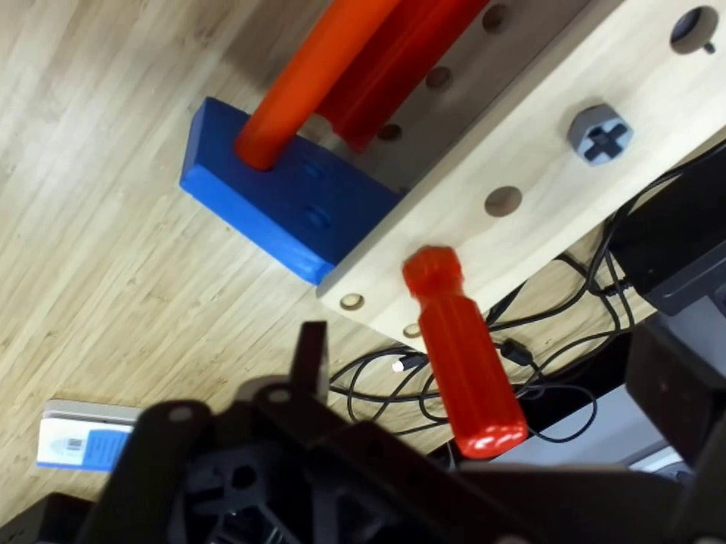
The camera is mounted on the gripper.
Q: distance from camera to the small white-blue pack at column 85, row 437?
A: 18.7 in
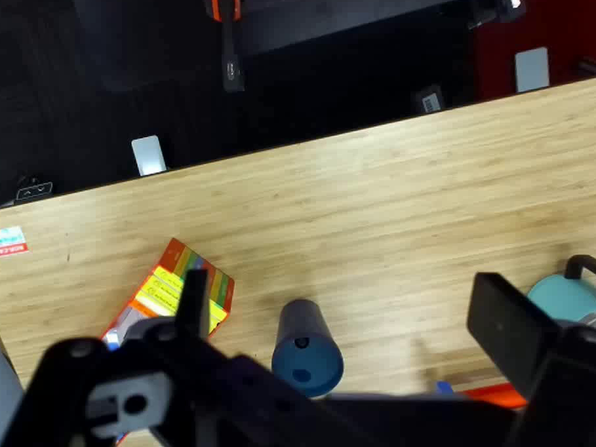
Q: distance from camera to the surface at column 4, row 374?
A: 55.7 in
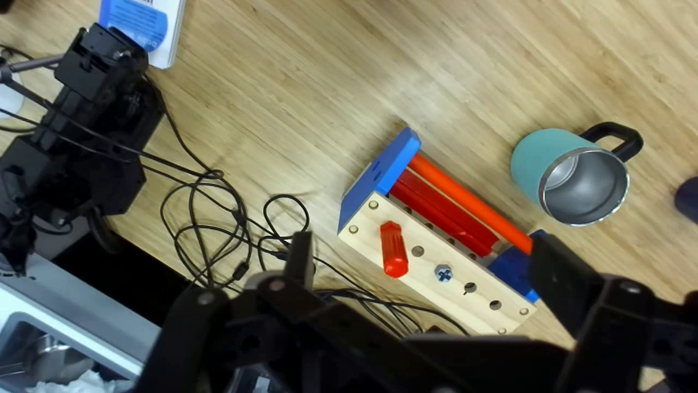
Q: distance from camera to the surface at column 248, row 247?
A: 23.6 in
